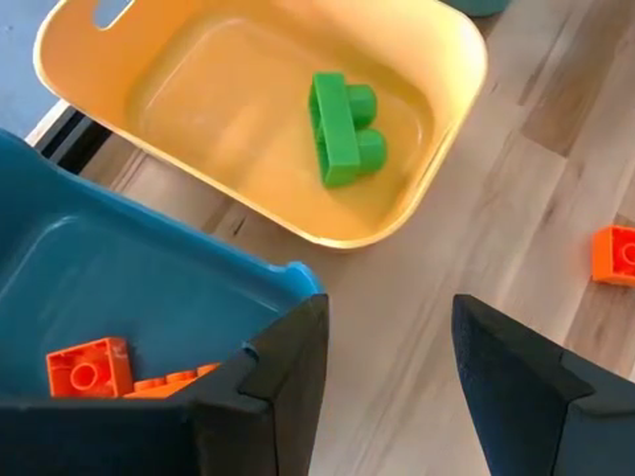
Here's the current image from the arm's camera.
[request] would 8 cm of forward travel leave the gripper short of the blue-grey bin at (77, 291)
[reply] yes
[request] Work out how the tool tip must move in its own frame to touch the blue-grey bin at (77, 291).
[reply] left 17.6 cm / down 5.8 cm / forward 12.8 cm
